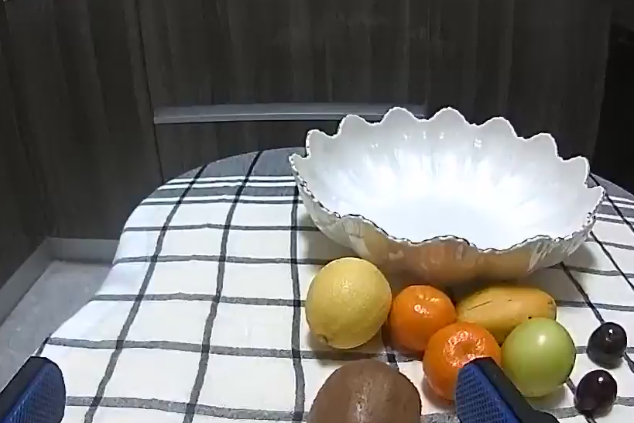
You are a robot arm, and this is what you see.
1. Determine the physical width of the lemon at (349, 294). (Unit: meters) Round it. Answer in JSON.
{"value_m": 0.06}
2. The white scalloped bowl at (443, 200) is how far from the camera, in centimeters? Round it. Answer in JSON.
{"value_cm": 47}
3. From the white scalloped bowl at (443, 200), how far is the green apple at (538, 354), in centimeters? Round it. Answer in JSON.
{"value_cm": 26}
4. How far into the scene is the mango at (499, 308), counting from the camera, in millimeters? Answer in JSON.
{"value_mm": 284}
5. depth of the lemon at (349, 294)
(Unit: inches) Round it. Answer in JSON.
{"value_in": 11}
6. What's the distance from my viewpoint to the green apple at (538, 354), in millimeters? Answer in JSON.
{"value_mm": 232}
